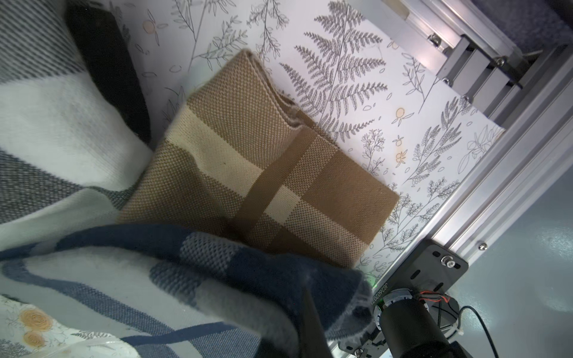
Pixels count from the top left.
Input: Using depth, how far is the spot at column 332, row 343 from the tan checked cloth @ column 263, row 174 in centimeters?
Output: 26.1
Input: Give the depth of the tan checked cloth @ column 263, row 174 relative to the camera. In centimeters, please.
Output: 19.5
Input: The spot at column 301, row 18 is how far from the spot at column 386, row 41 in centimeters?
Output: 7.9
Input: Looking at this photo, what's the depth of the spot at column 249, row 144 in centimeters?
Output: 17.2
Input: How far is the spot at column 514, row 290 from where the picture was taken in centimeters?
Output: 27.4
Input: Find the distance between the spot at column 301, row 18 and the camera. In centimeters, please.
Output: 17.4
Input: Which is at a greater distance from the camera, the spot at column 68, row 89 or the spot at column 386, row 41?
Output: spot at column 386, row 41
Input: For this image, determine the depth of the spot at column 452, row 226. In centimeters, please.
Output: 24.3
